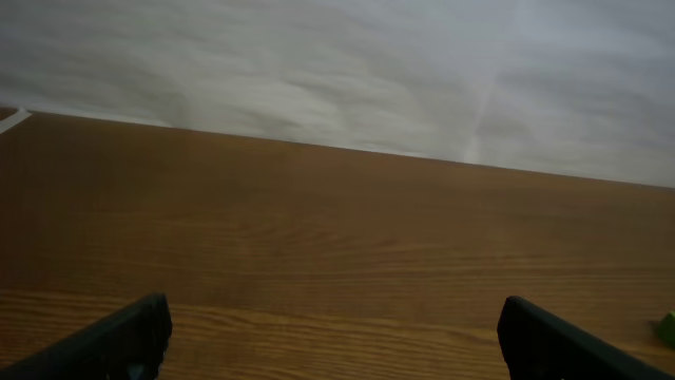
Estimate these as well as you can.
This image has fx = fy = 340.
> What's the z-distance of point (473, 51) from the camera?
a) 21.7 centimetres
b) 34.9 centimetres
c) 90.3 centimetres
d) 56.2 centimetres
d
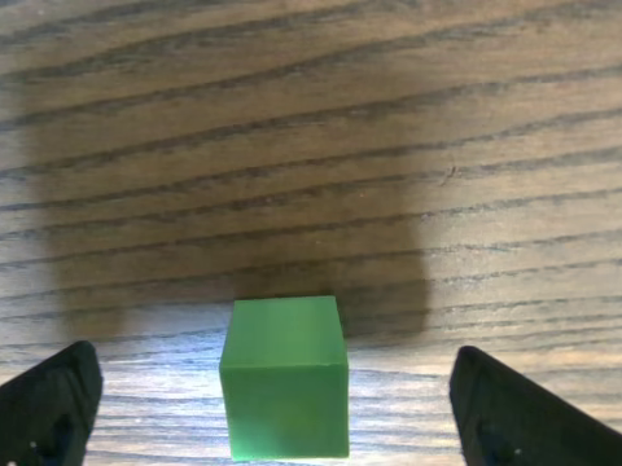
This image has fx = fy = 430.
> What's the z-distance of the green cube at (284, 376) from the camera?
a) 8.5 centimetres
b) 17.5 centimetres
a
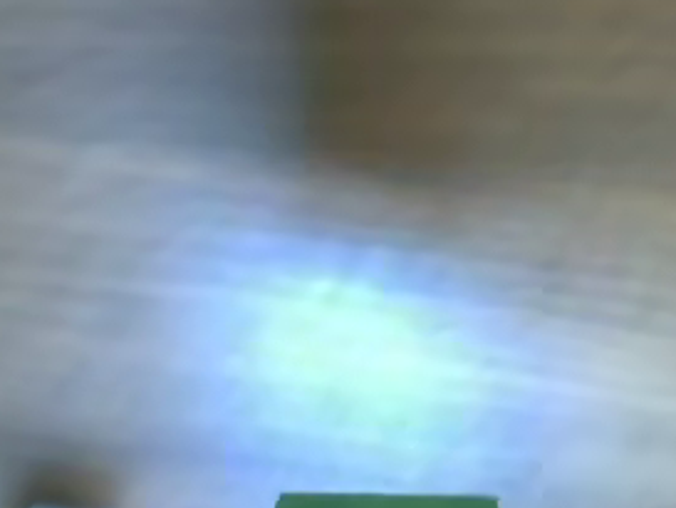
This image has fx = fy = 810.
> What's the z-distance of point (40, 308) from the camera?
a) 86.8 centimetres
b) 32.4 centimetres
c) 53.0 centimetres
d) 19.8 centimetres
d
